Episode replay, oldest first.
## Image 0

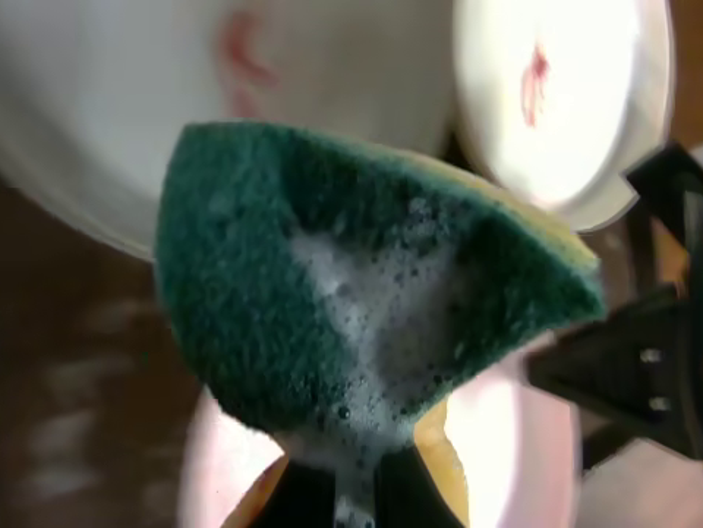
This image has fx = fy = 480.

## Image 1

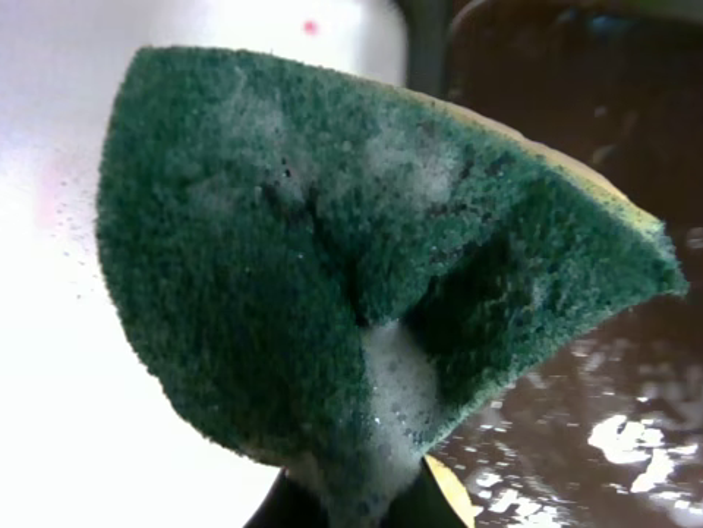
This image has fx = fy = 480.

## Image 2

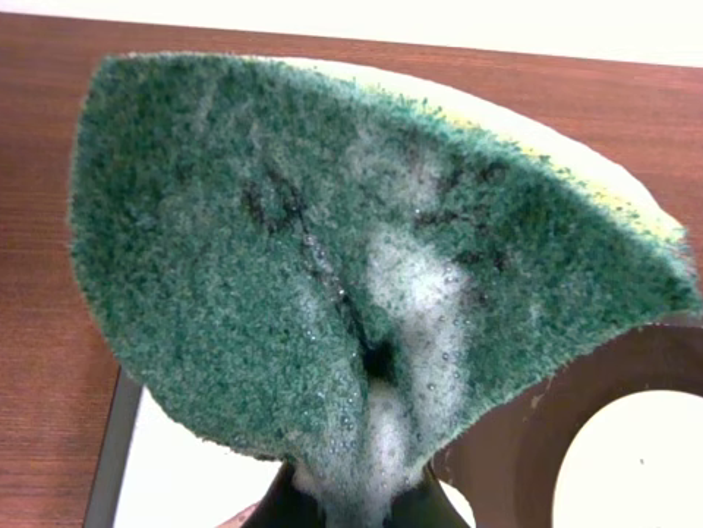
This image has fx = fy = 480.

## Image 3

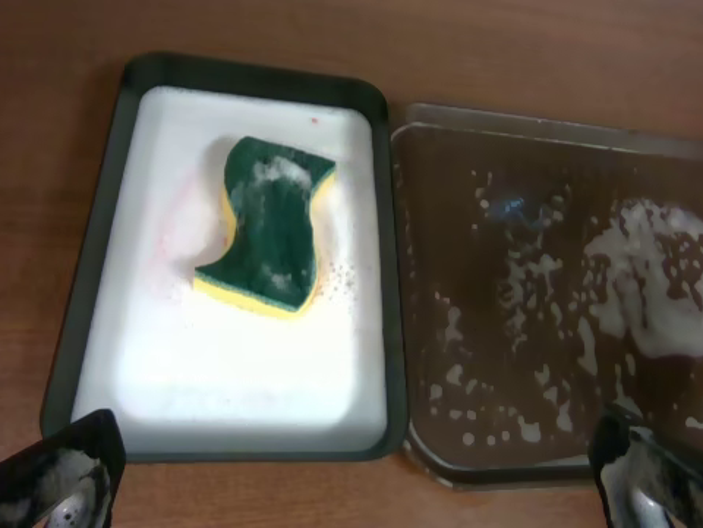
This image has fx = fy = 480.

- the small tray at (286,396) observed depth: 0.282 meters.
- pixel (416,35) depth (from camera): 0.466 meters.
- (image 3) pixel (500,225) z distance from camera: 0.384 meters.
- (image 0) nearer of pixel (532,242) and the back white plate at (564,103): Pixel (532,242).
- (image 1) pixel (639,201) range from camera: 0.214 meters.
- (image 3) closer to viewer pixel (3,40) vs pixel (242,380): Pixel (242,380).
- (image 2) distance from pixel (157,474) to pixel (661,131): 0.531 meters.
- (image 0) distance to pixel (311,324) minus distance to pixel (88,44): -0.086 meters.
